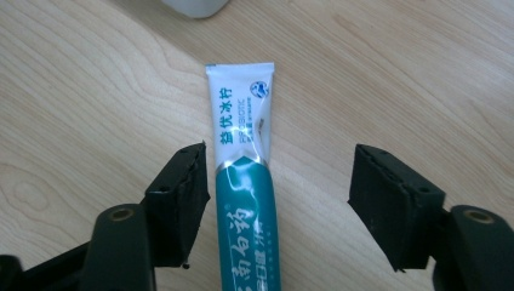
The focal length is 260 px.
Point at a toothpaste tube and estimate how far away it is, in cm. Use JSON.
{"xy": [240, 81], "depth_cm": 16.9}
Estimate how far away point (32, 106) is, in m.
0.173
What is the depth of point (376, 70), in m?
0.191
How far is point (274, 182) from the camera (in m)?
0.170
